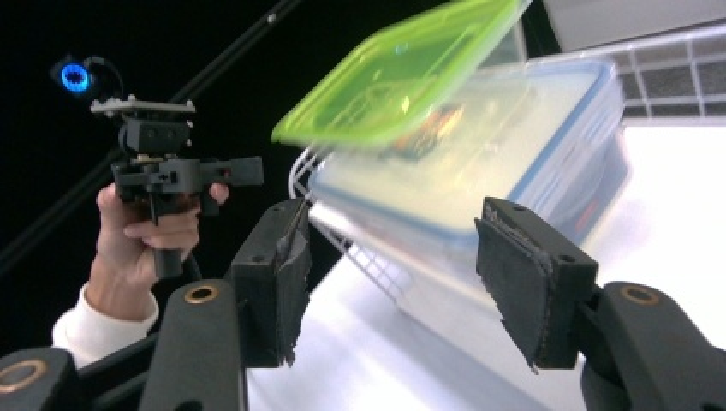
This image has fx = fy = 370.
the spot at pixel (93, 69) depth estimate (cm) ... 94.1
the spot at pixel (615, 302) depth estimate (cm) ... 6.4
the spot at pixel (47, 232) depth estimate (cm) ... 97.9
